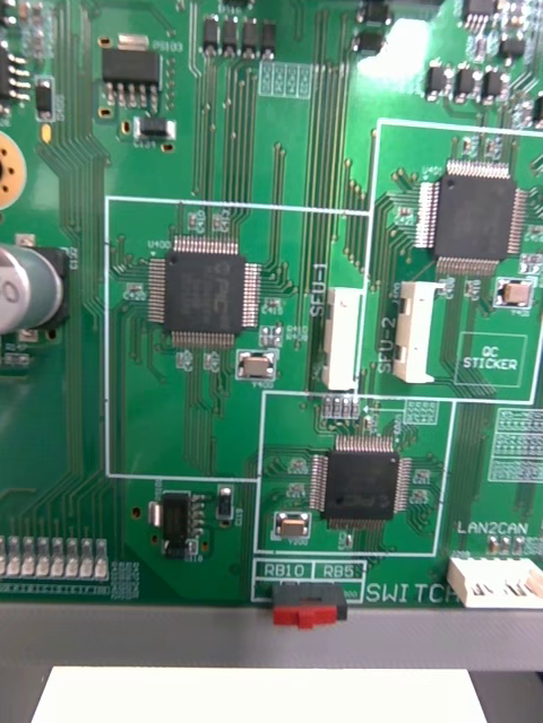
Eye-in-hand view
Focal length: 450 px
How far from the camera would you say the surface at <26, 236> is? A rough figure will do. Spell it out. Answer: one hundred ninety-six millimetres
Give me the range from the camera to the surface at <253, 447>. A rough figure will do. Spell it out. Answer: two hundred eighteen millimetres
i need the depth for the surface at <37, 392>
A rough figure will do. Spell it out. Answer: two hundred eight millimetres
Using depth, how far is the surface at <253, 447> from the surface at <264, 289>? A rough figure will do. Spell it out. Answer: seventy-seven millimetres
